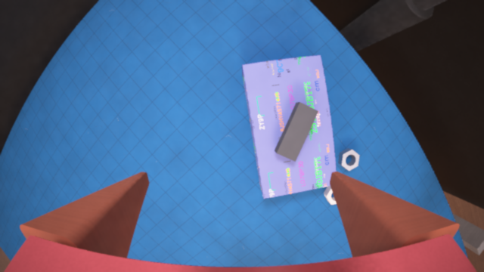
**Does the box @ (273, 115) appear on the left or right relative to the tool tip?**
Right.

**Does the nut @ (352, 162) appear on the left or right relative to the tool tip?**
Right.

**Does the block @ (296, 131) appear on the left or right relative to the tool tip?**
Right.

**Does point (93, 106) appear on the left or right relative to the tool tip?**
Left.

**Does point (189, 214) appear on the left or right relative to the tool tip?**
Left.

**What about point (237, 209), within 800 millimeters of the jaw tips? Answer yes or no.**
Yes.

